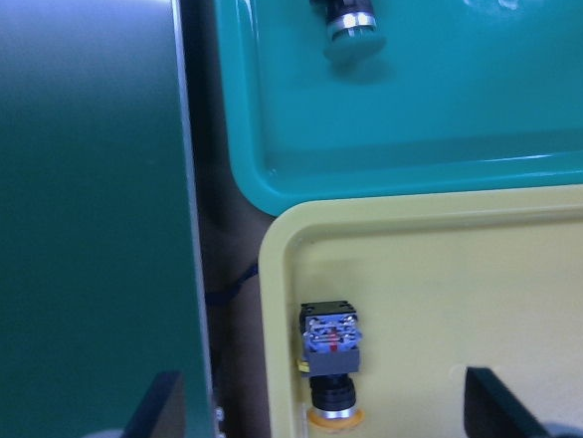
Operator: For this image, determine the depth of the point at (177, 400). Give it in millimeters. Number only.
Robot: 138
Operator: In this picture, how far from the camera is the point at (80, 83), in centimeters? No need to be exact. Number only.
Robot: 21
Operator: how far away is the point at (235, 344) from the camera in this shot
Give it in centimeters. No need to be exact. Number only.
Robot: 31
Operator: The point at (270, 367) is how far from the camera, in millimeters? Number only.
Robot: 283
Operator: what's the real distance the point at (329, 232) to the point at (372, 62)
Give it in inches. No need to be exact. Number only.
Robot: 4
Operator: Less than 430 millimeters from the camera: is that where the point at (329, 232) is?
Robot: Yep.
